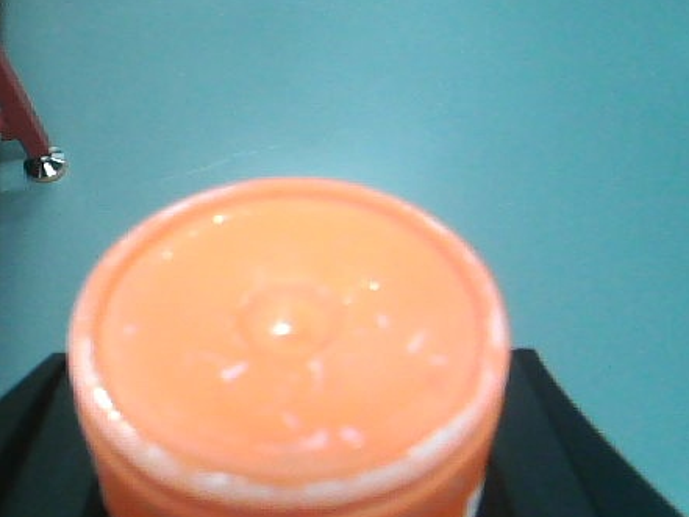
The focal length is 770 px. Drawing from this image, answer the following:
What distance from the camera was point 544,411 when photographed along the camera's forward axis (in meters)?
0.105

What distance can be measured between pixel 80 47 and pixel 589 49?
102.5cm

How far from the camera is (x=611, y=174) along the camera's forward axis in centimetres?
139.3

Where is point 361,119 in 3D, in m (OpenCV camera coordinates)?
(0.033, -0.263, 1.448)

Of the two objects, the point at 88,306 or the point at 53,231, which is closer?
the point at 88,306

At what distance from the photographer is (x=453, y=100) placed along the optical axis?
146.4 cm

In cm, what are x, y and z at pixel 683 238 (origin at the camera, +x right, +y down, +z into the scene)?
(55.6, -3.7, 133.5)

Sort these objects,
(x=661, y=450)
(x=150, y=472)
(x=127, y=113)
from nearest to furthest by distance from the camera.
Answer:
(x=150, y=472) < (x=661, y=450) < (x=127, y=113)

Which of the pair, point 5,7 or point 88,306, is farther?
point 5,7

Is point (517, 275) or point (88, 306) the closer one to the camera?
point (88, 306)

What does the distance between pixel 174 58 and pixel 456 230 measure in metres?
0.667

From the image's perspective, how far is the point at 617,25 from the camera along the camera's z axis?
61.40 inches

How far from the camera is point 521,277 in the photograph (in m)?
1.290

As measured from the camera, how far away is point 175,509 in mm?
94

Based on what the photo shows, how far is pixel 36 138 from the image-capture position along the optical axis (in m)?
1.322

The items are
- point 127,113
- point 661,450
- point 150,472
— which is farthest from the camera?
point 127,113

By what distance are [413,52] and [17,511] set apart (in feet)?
4.935

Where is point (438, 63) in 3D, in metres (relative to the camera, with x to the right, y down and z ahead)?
(0.184, -0.383, 1.505)

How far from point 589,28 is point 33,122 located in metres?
1.082

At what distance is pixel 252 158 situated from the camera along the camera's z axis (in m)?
1.395

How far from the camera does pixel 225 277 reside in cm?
11.0

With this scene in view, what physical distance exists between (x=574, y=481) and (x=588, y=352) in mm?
1193

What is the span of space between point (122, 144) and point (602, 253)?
86.4 centimetres
